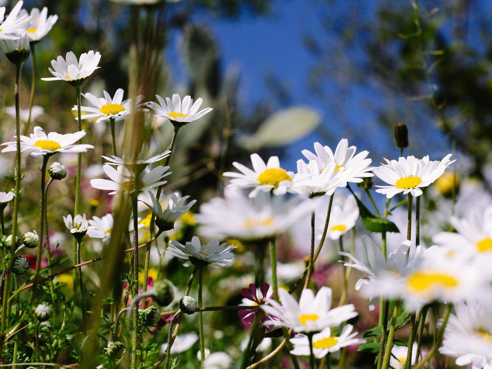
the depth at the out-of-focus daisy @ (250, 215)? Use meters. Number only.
0.228

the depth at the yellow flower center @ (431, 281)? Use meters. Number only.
0.211

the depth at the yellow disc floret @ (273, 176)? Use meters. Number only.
0.258

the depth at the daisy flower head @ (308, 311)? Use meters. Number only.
0.232

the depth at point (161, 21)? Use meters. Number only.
0.206

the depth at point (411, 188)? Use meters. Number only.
0.288

